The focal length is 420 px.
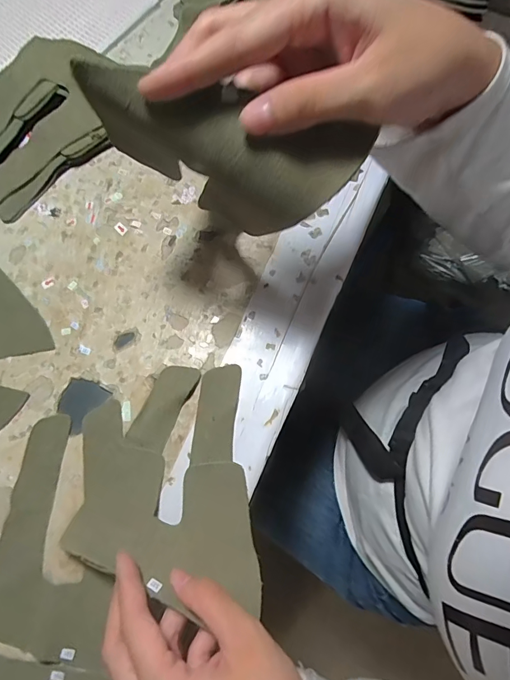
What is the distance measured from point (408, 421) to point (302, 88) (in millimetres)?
280

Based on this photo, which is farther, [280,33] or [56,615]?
[56,615]

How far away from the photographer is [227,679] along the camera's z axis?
0.639ft

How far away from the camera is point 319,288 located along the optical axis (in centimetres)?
33.4

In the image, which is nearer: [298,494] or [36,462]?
[36,462]

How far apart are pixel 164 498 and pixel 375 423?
0.665 feet

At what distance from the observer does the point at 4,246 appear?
351 mm

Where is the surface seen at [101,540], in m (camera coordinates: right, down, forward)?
(-0.098, 0.128, 0.266)

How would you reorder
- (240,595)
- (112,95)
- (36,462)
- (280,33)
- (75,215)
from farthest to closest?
(75,215), (36,462), (240,595), (112,95), (280,33)

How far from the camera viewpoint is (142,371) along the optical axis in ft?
1.052

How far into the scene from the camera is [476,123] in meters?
0.210

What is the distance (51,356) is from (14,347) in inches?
1.21

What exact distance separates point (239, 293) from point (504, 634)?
25.4cm

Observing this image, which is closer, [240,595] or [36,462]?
[240,595]

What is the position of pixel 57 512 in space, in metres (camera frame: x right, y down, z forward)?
(-0.139, 0.122, 0.294)

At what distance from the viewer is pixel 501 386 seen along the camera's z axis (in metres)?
0.221

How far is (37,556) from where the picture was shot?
0.286 meters

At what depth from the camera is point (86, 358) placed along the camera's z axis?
324 mm

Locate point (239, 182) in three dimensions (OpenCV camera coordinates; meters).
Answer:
(-0.008, -0.079, 0.207)

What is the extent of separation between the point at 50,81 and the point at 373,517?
483 millimetres

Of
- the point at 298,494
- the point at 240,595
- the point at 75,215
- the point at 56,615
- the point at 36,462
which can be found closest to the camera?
the point at 240,595

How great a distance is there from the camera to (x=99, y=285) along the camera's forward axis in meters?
0.340

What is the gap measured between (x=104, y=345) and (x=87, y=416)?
56mm
